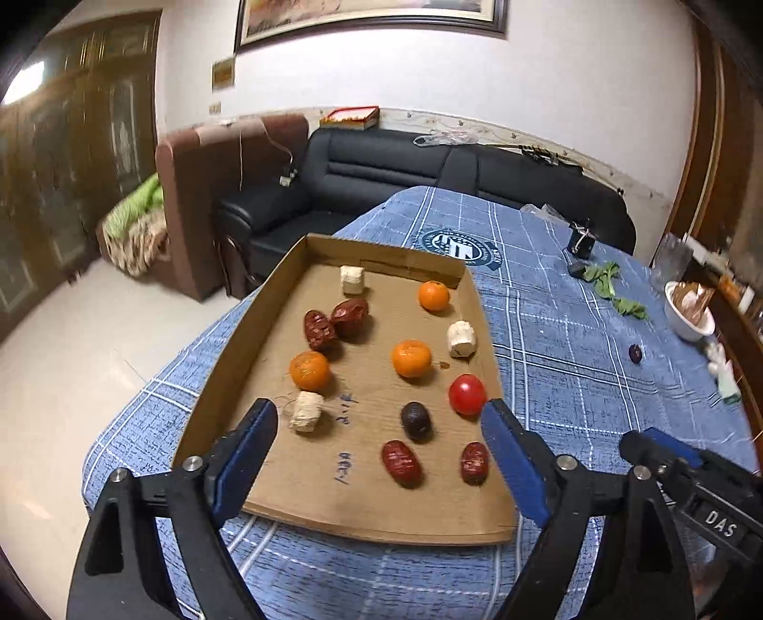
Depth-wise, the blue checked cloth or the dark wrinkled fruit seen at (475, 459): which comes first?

dark wrinkled fruit

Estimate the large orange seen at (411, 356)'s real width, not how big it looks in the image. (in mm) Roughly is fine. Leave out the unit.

33

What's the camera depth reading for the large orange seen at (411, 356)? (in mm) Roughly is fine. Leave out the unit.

231

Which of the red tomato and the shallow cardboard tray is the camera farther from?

red tomato

